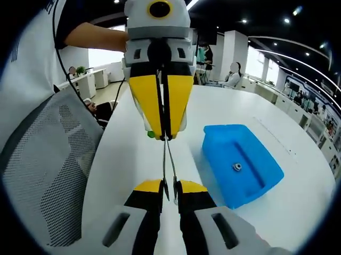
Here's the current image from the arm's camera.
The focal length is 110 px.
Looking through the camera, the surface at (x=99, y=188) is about 5.7 in away.
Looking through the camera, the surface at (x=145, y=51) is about 3.7 in away.
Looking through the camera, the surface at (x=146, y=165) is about 8.0 in away.
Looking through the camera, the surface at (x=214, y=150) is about 7.4 in away.
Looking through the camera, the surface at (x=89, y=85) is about 91.2 in away.
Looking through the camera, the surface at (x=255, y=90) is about 85.7 in away.
